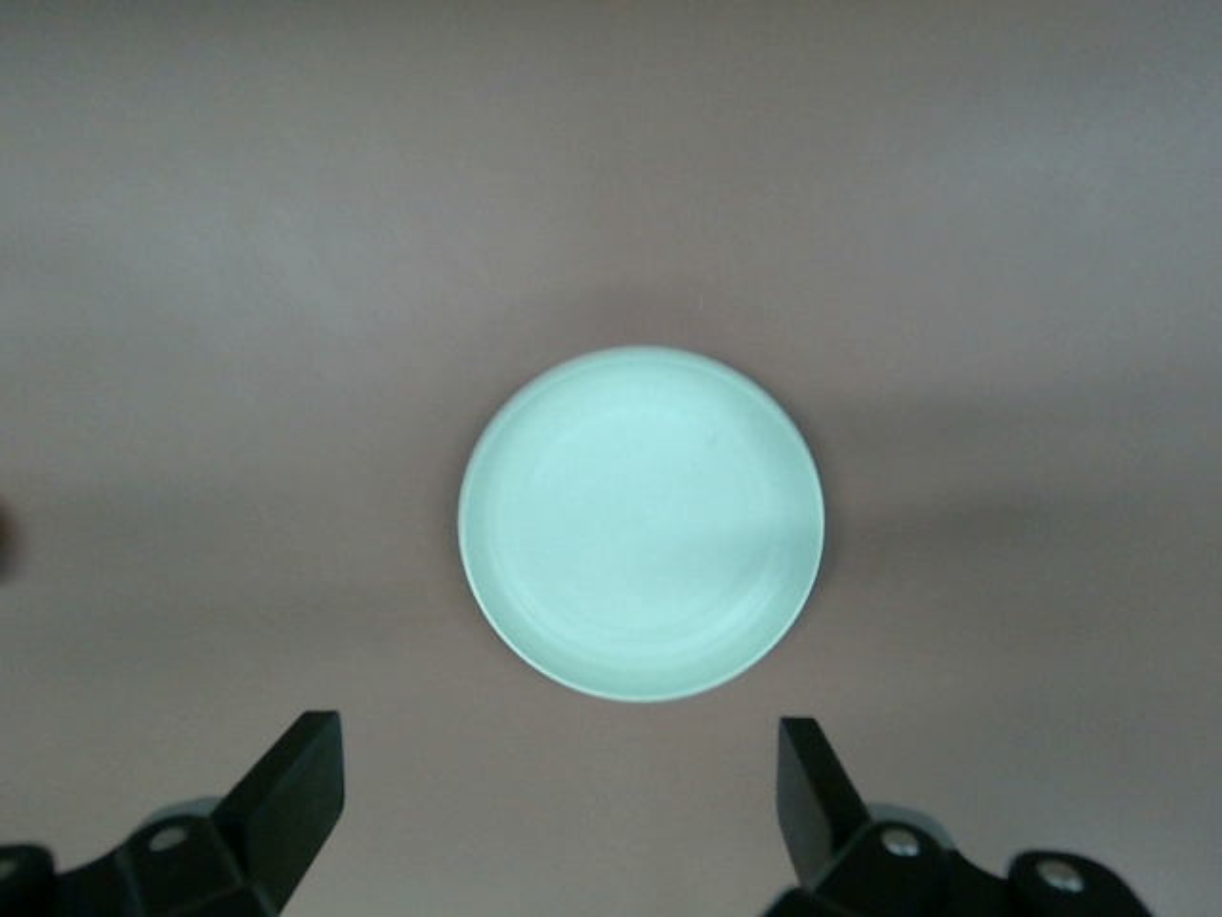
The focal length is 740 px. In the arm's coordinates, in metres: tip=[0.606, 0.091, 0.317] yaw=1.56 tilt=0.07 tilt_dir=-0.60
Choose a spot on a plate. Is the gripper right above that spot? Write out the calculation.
Plate: pixel (642, 497)
Going straight down, the gripper lands at: (613, 467)
Offset right in the image: about 0.018 m
Offset up in the image: about -0.020 m
Image right, in the arm's axes = (cos(yaw), sin(yaw)) = (cos(1.56), sin(1.56)) = (0.011, 1.000)
Image up, in the arm's axes = (-sin(yaw), cos(yaw)) = (-1.000, 0.011)
Move = offset right * image right + offset up * image up = 0.018 * (0.011, 1.000) + (-0.020) * (-1.000, 0.011) = (0.020, 0.018) m
Target = tip + move = (0.606, 0.091) + (0.020, 0.018) = (0.626, 0.109) m
Distance to move = sqrt(0.020^2 + 0.018^2) = 0.027 m
Lined up (within 0.02 m)? 0.027 >= 0.02, so no
